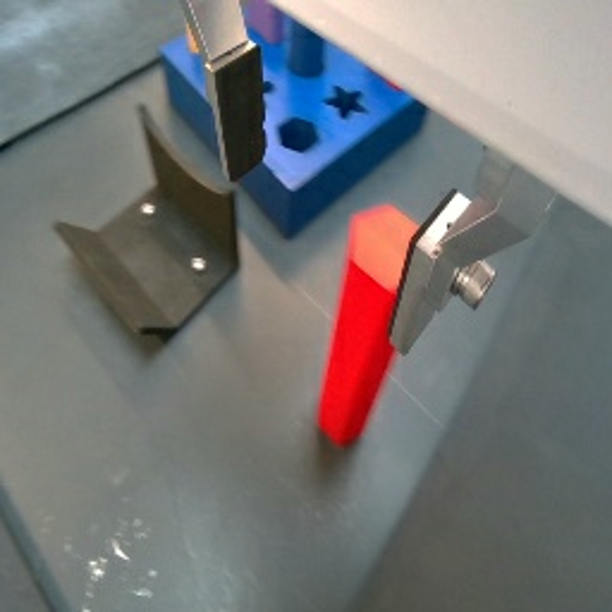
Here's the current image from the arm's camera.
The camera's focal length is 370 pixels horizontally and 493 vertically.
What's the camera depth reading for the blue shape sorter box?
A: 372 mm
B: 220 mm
A
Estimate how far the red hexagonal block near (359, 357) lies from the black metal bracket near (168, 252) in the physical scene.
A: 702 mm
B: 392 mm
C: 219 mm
C
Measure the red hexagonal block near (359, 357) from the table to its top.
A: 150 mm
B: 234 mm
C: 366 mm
A
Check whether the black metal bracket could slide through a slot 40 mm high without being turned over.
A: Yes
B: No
B
